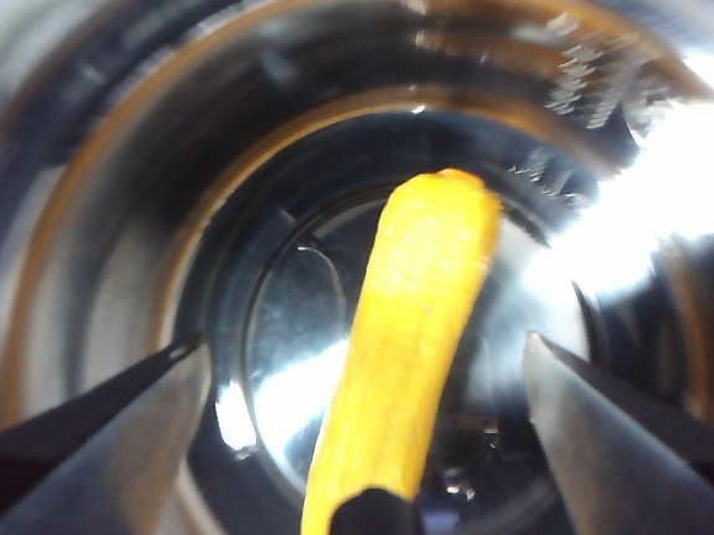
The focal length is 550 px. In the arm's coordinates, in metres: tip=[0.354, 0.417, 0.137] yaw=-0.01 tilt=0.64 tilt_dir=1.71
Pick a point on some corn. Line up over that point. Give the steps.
Corn: pixel (411, 338)
Spot straight below the gripper: (376, 352)
Gap right in the picture: about 0.010 m
Gap up in the picture: about 0.004 m
Picture right, in the arm's axes = (cos(yaw), sin(yaw)) = (cos(-0.01), sin(-0.01)) = (1.000, -0.010)
Picture up, in the arm's axes = (-sin(yaw), cos(yaw)) = (0.010, 1.000)
Move = gap right * picture right + gap up * picture up = 0.010 * (1.000, -0.010) + 0.004 * (0.010, 1.000) = (0.010, 0.004) m
Target = tip + move = (0.354, 0.417) + (0.010, 0.004) = (0.364, 0.421) m
Distance to move = sqrt(0.010^2 + 0.004^2) = 0.011 m
Lined up to begin with (within 0.02 m)? 0.011 < 0.02, so yes
